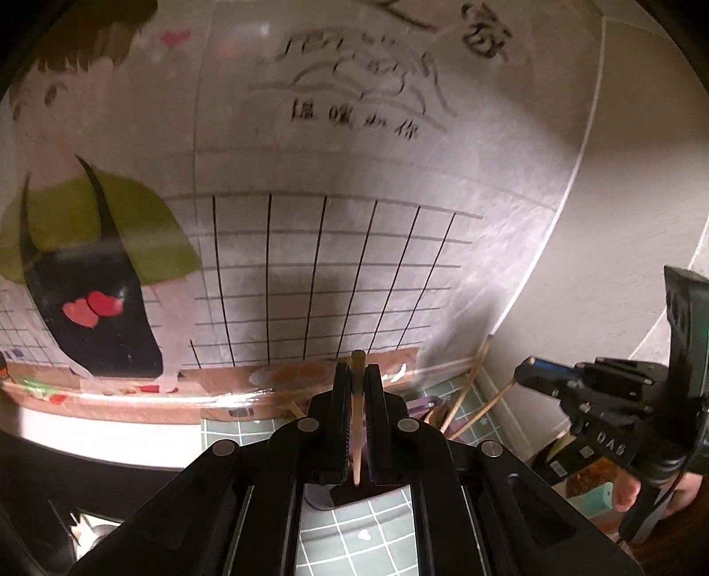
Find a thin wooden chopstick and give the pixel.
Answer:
(356, 425)

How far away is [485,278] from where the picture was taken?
31.5cm

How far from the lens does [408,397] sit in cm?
41.9

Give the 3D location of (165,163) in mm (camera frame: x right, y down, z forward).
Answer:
(-126, -90, 131)

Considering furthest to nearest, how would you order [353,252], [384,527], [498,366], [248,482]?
1. [498,366]
2. [384,527]
3. [353,252]
4. [248,482]

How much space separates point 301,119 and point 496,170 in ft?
0.595

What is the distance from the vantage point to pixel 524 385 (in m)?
0.164

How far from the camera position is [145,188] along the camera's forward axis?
135 mm

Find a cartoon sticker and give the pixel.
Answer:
[97, 275]

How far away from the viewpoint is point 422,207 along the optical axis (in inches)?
8.66

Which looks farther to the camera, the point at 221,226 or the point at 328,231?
the point at 328,231

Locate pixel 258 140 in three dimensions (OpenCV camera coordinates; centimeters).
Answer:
(-6.3, -10.3, 14.7)

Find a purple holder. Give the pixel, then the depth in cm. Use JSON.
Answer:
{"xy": [422, 406], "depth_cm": 30.2}

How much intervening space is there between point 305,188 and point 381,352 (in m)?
0.230

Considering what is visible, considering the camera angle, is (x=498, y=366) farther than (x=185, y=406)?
Yes

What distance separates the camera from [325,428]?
81 mm

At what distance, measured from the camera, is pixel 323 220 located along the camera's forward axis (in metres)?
0.202

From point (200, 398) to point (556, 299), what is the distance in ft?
1.607

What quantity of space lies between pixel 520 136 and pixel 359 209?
179 mm

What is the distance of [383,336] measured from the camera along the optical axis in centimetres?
32.1
